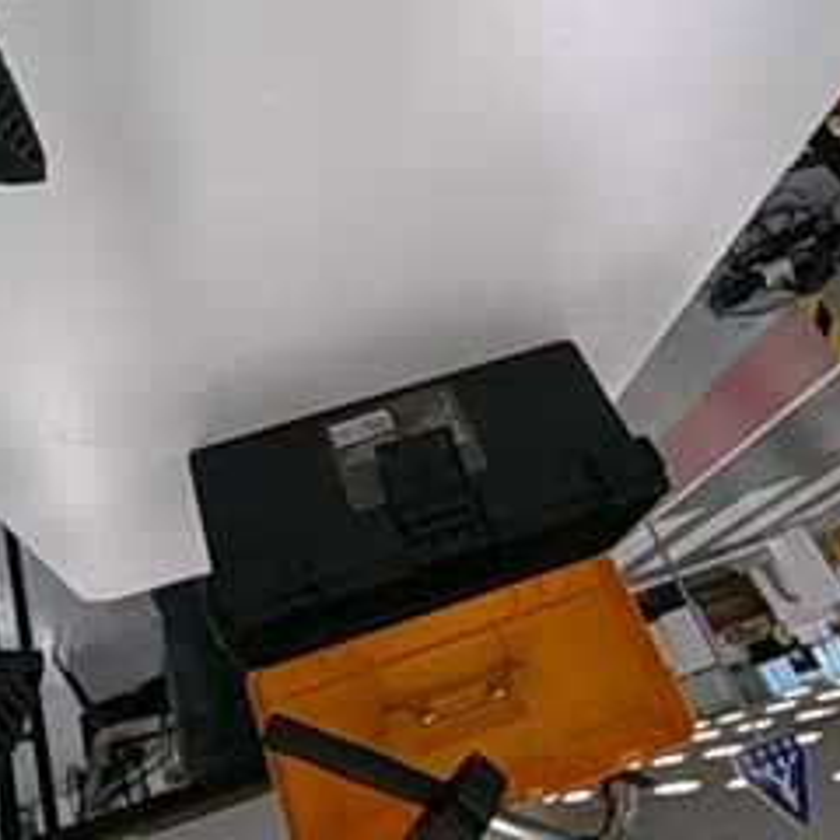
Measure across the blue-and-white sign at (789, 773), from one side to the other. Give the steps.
True size ≈ 33.7 cm
Opposite edges: (764, 799), (806, 757)
Size in the image = √((806 − 764)² + (799 − 757)²) = 59 px
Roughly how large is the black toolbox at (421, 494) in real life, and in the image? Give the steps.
True size ≈ 32.2 cm
Opposite edges: (214, 564), (623, 428)
Size in the image = √((623 − 214)² + (564 − 428)²) = 431 px
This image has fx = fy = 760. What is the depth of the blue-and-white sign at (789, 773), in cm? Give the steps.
Distance = focal length × true size ÷ size in the image = 760 × 33.7 ÷ 59 = 434.1 cm
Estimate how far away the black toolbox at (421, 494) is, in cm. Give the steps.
Distance = focal length × true size ÷ size in the image = 760 × 32.2 ÷ 431 = 56.8 cm
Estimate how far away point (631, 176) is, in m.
0.467
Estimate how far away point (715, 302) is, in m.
2.450
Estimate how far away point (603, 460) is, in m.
0.562
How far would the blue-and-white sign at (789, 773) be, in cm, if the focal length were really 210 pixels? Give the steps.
Distance = focal length × true size ÷ size in the image = 210 × 33.7 ÷ 59 = 119.9 cm
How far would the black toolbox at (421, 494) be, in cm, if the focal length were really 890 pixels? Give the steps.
Distance = focal length × true size ÷ size in the image = 890 × 32.2 ÷ 431 = 66.5 cm
